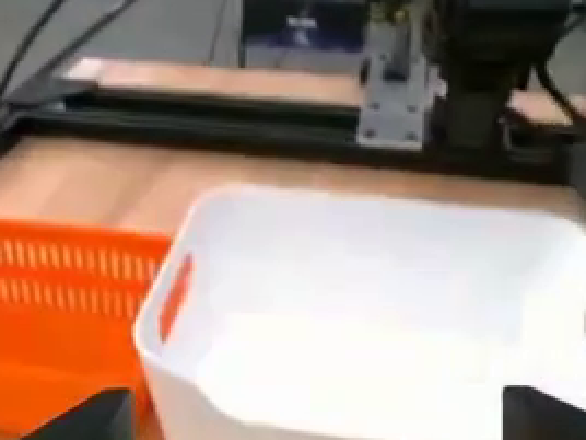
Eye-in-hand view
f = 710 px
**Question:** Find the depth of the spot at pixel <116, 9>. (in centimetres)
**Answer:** About 334.0 centimetres.

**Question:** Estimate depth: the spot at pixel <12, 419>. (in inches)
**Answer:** 12.2 inches, roughly.

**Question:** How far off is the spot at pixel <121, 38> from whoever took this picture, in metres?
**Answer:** I'd estimate 3.237 metres.

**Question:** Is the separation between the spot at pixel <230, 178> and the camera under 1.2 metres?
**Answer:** yes

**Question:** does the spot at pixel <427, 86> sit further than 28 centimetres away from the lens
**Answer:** yes

